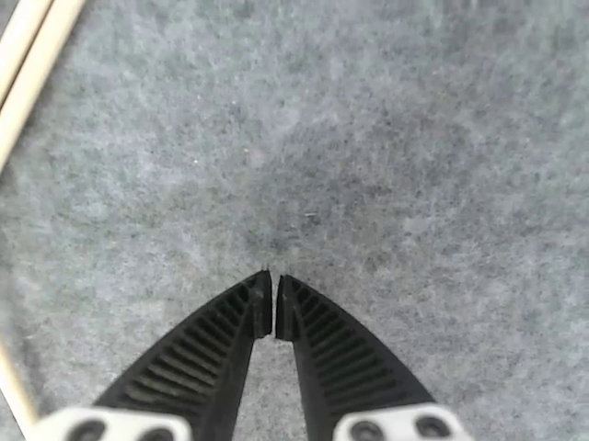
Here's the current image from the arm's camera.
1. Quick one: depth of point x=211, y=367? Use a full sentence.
Point x=211, y=367 lies at roughly 9.0 cm from the camera.
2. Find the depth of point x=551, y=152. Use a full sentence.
In camera coordinates, point x=551, y=152 has a depth of 12.5 cm.
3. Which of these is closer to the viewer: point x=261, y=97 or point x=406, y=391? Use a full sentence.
Comparing point x=261, y=97 with point x=406, y=391, the nearer to the camera is point x=406, y=391.
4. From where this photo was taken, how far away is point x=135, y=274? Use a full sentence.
Looking through the camera, point x=135, y=274 is about 12.9 cm away.
